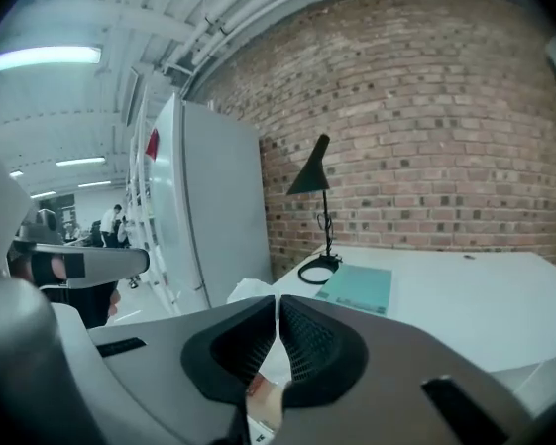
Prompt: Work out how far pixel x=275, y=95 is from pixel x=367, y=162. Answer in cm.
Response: The real-world distance between pixel x=275, y=95 and pixel x=367, y=162 is approximately 73.4cm.

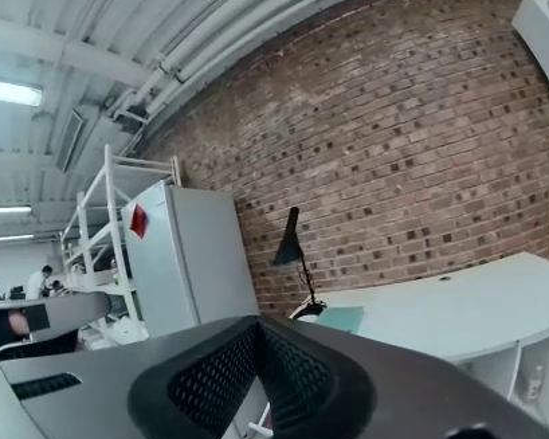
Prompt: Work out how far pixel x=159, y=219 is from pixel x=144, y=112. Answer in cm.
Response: The real-world distance between pixel x=159, y=219 and pixel x=144, y=112 is approximately 135.6cm.

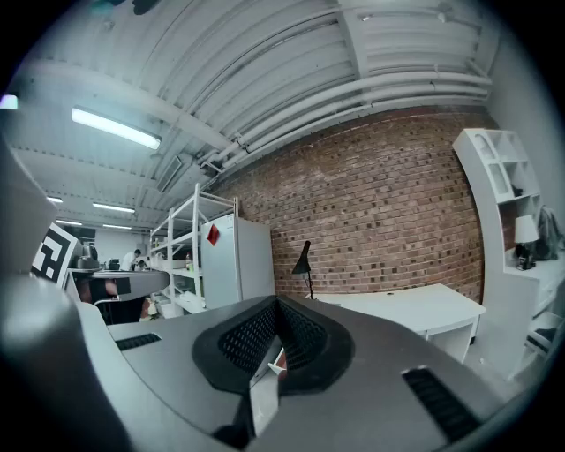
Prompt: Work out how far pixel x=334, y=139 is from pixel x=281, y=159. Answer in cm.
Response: The real-world distance between pixel x=334, y=139 and pixel x=281, y=159 is approximately 66.6cm.

